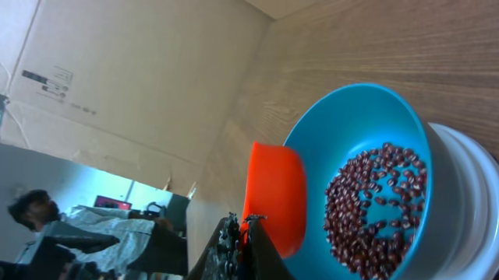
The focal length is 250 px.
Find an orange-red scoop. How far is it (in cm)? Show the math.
Position in the image: (276, 183)
Edges: (245, 197), (306, 204)
Size in pixels = √((306 − 245)² + (204 − 197)²) = 61 px
Real size ≈ 3.0 cm
Distance = focal length × real size / size in pixels = 250 × 3.0 / 61 = 12.3 cm
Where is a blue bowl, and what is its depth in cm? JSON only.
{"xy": [362, 117], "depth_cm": 22.6}
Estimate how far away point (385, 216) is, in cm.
20.3
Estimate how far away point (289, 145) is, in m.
0.27
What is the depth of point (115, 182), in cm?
340.2
